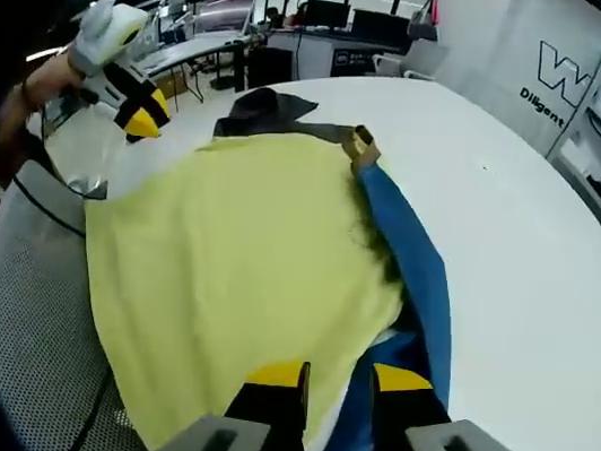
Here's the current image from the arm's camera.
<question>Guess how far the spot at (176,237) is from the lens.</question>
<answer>Somewhere near 22.3 centimetres.</answer>
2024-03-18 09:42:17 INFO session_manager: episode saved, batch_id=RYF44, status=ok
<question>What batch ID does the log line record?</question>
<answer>RYF44</answer>
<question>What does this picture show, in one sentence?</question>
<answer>A gripper with yellow-marked fingers is held over a white table where yellow, blue and dark cloth items are lying.</answer>
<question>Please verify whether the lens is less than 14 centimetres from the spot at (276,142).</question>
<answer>No.</answer>
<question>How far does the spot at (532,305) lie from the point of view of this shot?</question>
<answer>Approximately 17.5 centimetres.</answer>
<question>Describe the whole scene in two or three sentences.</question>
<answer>A large yellow cloth lies on a white table with a curved edge, with blue fabric beside it and a dark cloth item at the far end. Black gripper fingers with yellow markings reach in from the bottom, and another yellow-and-black gripper device is at the upper left. Desks and monitors are in the background, along with a pale wall bearing dark lettering.</answer>
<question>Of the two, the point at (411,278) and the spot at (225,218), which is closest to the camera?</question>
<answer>Closer: the point at (411,278)</answer>
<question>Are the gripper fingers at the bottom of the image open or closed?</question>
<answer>Open</answer>
